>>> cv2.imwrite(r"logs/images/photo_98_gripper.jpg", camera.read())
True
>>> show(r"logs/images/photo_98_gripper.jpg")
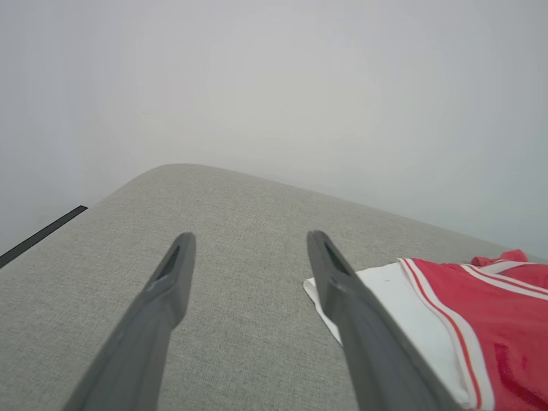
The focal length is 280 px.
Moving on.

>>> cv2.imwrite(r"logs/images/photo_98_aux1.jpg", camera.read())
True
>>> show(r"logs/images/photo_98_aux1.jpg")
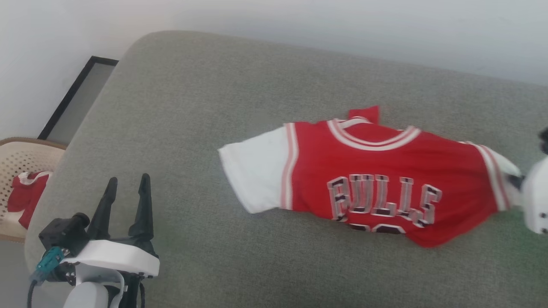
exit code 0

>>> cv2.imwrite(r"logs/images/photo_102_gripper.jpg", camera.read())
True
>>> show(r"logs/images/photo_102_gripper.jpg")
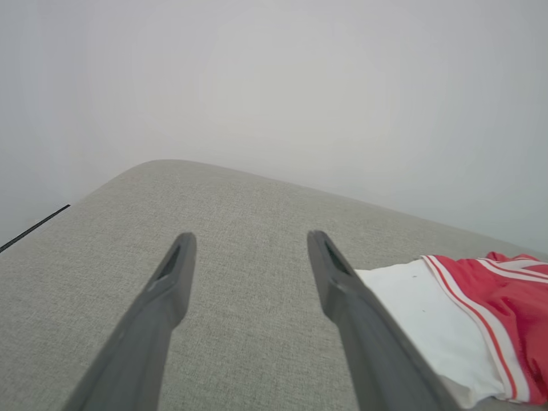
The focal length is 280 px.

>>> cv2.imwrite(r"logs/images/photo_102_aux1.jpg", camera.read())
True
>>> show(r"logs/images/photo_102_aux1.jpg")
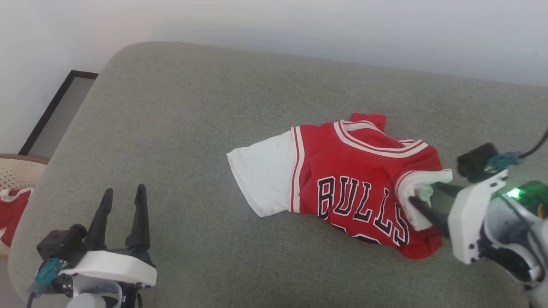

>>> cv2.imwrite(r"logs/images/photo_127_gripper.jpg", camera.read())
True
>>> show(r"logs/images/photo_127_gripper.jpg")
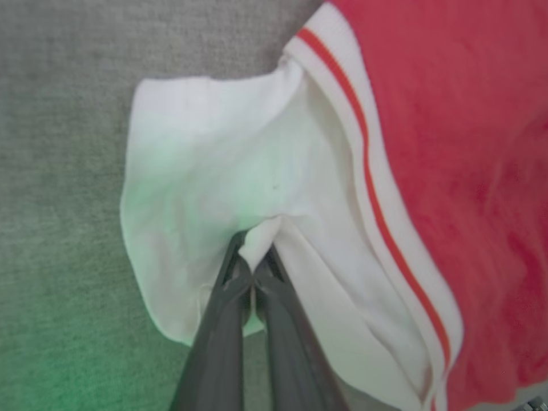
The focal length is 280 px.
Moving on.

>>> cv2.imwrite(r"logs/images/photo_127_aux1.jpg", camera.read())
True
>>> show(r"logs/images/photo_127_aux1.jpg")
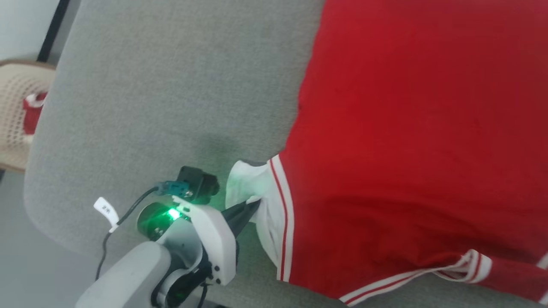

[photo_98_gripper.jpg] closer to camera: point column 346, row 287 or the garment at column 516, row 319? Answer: point column 346, row 287
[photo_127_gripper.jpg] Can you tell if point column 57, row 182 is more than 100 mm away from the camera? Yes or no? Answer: no
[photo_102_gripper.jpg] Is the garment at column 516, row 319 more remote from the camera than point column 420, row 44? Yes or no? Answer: no
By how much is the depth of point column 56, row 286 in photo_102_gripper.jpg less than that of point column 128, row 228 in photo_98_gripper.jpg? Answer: 88 mm
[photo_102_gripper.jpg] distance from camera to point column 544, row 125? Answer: 543 mm
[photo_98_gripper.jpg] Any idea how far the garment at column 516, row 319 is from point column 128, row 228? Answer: 399 mm
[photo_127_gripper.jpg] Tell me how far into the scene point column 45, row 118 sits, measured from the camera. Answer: 70 mm
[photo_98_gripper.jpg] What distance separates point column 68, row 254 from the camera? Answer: 270 mm
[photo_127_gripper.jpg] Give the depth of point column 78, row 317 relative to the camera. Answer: 79 mm
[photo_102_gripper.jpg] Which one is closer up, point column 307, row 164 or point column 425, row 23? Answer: point column 425, row 23
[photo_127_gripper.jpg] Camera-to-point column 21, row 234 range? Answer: 69 mm
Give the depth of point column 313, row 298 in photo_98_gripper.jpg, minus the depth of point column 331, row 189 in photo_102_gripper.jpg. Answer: -370 mm
